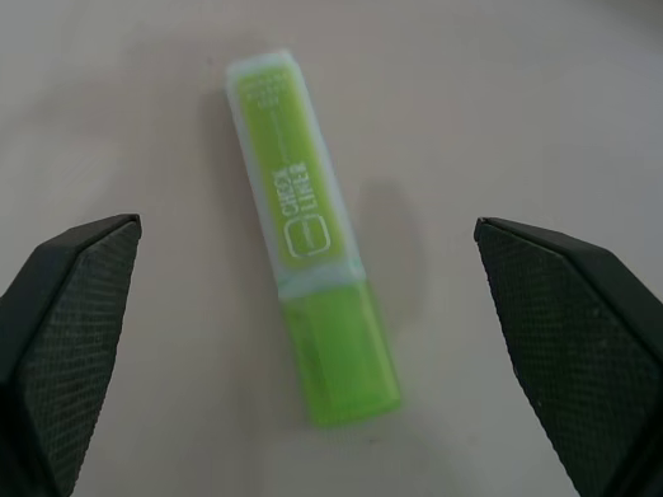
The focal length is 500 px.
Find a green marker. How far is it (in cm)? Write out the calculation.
Position in the image: (310, 286)
Edge pixels: (256, 55), (360, 420)
Span in the image = sqrt((360 - 256)^2 + (420 - 55)^2) = 380 px
Physical span ≈ 10.3 cm
Distance from the camera = focal length * physical span / span in the image = 500 * 10.3 / 380 = 13.6 cm
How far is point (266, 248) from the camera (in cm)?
14.0
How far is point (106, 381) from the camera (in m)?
0.083
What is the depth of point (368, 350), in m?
0.117
